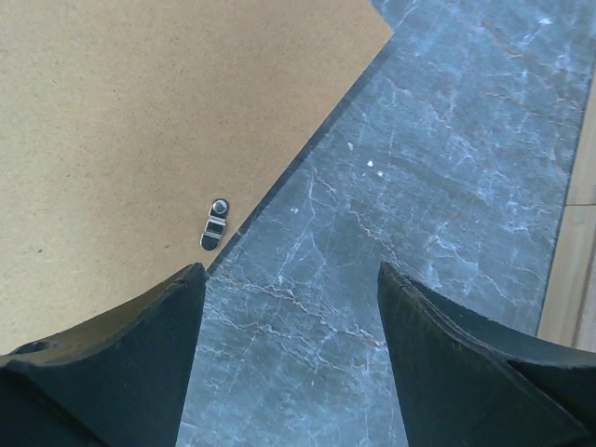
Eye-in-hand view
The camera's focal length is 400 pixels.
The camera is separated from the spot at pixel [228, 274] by 19 cm.
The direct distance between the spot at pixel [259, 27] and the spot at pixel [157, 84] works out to 5 cm.
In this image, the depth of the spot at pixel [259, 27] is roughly 18 cm.
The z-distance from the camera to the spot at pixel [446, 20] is 21 cm.
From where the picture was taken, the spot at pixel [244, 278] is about 19 cm away.
